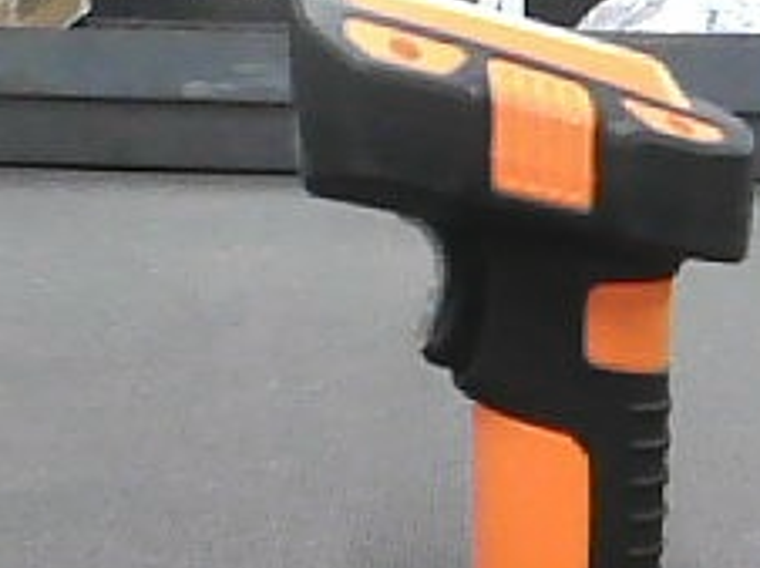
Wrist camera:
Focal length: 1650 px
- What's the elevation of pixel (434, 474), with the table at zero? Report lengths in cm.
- 0.0 cm
